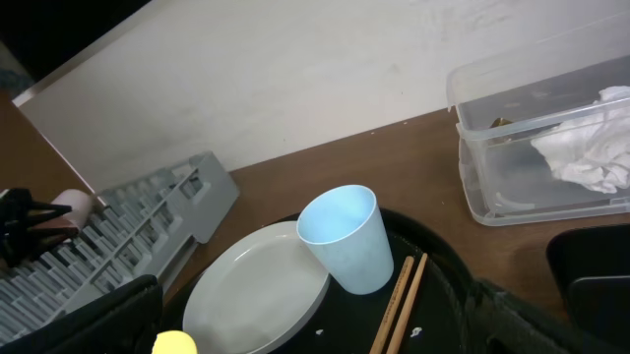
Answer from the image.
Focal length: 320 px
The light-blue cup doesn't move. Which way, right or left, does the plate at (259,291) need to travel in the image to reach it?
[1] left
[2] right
2
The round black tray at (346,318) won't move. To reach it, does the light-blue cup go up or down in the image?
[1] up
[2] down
2
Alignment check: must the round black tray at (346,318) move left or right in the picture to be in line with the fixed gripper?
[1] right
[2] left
2
